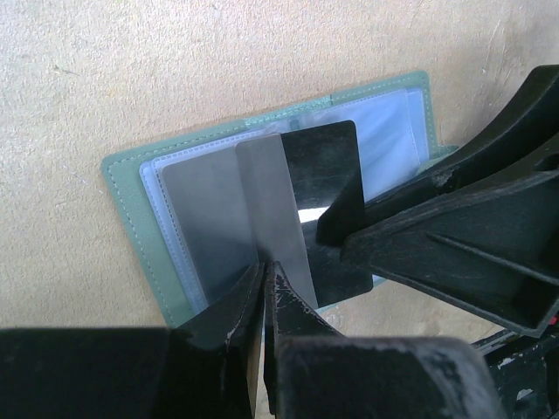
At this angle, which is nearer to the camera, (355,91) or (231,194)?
(231,194)

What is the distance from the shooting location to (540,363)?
259mm

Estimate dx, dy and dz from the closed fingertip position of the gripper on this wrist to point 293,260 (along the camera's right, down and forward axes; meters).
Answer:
(0.012, -0.003, 0.006)

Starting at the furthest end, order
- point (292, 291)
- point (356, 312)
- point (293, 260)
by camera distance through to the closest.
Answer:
point (356, 312) → point (293, 260) → point (292, 291)

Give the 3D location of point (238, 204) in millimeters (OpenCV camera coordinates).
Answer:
(-19, -3, 145)

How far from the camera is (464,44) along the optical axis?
7.28 inches

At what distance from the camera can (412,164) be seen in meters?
0.183

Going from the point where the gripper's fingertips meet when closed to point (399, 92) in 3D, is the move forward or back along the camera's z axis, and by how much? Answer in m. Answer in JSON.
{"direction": "forward", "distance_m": 0.025}

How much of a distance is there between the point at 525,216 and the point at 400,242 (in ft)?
0.150

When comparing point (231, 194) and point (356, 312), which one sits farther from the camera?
point (356, 312)

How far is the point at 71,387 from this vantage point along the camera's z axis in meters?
0.029

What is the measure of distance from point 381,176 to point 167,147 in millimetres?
105

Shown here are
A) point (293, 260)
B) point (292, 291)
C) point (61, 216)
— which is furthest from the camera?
point (293, 260)

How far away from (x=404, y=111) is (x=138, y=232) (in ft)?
0.465

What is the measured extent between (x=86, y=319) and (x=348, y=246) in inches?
4.36

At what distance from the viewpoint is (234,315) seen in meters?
0.086

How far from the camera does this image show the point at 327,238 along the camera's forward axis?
15.7 centimetres

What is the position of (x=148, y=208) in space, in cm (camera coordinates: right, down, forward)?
(-5.5, -0.2, 13.7)

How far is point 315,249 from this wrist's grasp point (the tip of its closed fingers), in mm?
25

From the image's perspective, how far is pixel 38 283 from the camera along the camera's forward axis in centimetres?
12.8

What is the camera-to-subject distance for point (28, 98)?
117mm

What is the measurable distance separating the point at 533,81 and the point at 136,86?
17.1cm

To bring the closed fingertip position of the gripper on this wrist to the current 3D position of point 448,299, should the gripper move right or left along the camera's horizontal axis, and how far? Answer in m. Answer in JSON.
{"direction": "right", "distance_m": 0.075}

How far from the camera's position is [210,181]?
0.464ft

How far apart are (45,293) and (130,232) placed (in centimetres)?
3.8

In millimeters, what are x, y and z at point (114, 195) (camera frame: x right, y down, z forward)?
(-66, -7, 132)

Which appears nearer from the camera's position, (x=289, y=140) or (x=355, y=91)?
(x=289, y=140)
